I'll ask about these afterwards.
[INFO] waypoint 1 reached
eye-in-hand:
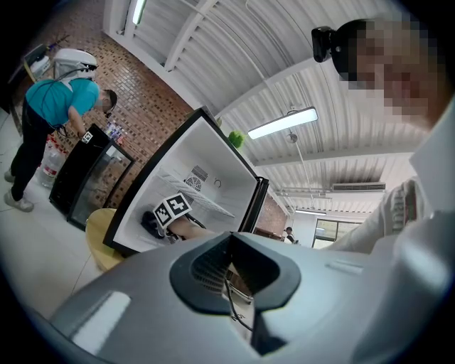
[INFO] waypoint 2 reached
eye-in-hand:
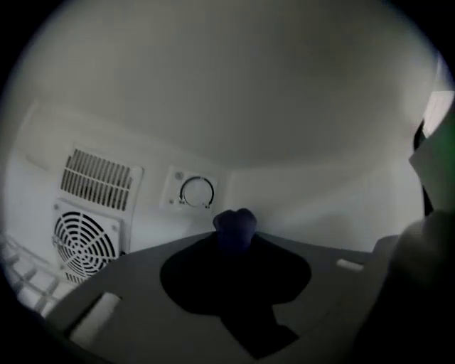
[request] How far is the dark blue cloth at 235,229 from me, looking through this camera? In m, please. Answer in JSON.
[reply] {"result_m": 0.10}
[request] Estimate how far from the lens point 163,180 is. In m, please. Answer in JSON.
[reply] {"result_m": 0.10}
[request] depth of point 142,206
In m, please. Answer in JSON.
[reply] {"result_m": 0.09}
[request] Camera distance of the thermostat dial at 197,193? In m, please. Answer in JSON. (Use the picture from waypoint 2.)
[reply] {"result_m": 0.12}
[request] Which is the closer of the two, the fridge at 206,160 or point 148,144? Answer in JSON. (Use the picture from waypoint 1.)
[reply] {"result": "fridge at 206,160"}
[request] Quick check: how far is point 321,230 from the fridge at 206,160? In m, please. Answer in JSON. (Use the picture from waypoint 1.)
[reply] {"result_m": 5.21}
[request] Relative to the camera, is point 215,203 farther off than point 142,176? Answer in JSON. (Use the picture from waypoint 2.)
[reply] {"result": true}
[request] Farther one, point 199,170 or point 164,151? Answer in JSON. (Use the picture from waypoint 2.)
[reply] {"result": "point 199,170"}
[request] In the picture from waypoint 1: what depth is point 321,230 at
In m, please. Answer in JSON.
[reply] {"result_m": 3.34}
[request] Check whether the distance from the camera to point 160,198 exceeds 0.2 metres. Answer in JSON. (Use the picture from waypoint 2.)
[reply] {"result": false}
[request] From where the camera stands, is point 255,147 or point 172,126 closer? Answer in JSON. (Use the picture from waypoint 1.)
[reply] {"result": "point 172,126"}
